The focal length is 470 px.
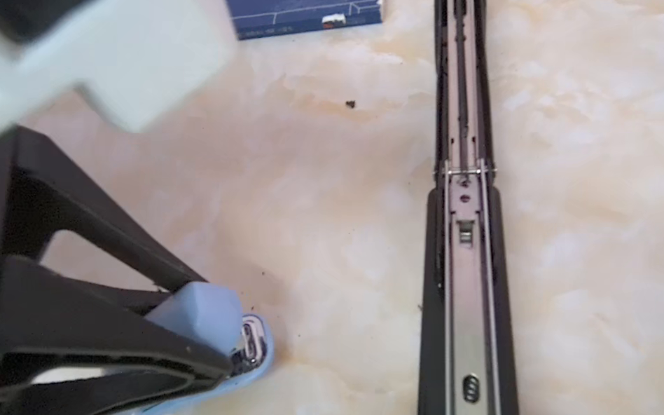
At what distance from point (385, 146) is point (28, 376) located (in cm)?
17.9

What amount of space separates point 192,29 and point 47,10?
20mm

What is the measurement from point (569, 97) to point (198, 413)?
8.65 inches

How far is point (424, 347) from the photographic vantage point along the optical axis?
17.6cm

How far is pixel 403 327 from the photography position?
0.186 m

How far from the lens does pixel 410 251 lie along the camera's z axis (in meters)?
0.206

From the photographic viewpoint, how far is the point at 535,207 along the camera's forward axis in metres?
0.203

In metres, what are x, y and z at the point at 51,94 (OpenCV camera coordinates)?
(-0.046, -0.017, 0.082)

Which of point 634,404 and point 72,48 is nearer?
point 72,48

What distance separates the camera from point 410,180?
22.8cm

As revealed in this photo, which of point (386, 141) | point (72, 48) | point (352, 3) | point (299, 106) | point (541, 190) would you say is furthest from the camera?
point (352, 3)

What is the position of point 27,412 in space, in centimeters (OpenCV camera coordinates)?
(-8.6, 5.5, 13.4)

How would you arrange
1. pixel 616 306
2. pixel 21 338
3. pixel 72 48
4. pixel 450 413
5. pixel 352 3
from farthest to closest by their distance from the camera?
1. pixel 352 3
2. pixel 616 306
3. pixel 450 413
4. pixel 21 338
5. pixel 72 48

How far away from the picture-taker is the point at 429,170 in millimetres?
229

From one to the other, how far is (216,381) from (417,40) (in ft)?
0.698

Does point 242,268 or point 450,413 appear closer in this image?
point 450,413

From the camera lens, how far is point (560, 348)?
0.167 m

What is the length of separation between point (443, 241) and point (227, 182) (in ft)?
0.422

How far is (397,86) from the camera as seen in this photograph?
0.267 meters

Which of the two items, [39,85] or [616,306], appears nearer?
[39,85]

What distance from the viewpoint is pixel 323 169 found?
245 mm

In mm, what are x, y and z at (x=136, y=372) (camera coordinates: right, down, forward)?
(-61, 49, 149)

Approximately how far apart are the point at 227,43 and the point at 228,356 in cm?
10.4
